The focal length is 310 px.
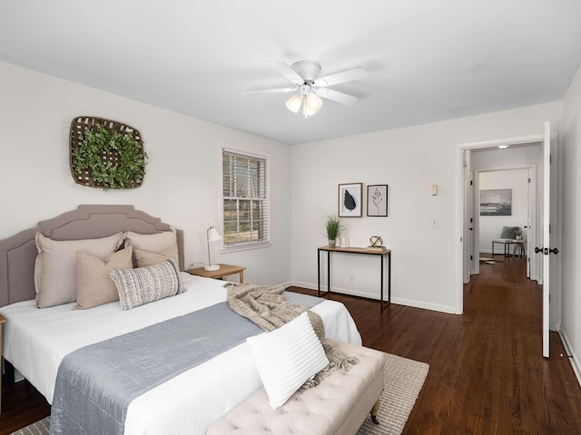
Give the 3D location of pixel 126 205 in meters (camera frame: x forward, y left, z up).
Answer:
(3.07, 1.65, 0.12)

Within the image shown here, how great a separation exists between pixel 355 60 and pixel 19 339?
2.93 m

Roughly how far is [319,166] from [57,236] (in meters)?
3.60

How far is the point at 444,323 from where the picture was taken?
3592mm

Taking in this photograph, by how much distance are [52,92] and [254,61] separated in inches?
69.3

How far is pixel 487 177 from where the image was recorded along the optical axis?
29.0 ft

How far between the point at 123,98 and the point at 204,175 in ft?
3.92

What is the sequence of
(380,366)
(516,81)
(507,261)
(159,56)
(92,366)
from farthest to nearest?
(507,261)
(516,81)
(159,56)
(380,366)
(92,366)

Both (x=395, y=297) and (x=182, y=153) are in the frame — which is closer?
(x=182, y=153)

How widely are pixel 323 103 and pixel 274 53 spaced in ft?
3.86

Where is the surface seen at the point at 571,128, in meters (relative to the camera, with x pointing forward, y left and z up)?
(2.78, -2.56, 0.81)

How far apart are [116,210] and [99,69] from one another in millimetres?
1242

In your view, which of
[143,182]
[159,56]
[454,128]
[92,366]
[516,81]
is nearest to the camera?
[92,366]

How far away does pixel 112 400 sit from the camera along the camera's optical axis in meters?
1.25

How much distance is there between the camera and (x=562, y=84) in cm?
279

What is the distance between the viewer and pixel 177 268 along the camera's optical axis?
2.71 m

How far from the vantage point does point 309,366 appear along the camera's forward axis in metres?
1.58

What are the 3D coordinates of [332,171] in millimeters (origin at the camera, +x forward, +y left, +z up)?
(4887, -675, 733)

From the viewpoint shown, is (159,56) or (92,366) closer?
(92,366)

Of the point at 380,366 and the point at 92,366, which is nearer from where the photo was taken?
the point at 92,366

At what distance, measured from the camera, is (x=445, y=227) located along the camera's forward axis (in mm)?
3943

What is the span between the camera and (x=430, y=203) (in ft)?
13.3

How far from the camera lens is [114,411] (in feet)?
4.03
